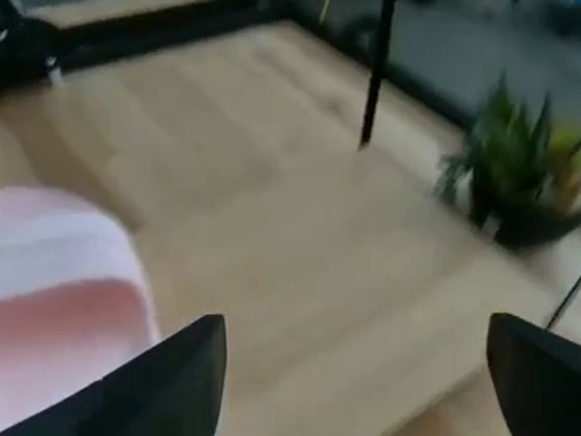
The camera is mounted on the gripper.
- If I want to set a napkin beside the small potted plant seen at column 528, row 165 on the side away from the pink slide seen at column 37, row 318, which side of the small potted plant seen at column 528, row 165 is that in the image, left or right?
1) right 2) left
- 1) right
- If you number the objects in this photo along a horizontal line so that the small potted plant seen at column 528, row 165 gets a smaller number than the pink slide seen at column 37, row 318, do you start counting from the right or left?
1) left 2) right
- 2) right
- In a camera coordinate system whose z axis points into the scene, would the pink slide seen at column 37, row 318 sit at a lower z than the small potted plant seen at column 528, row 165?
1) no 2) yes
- 2) yes
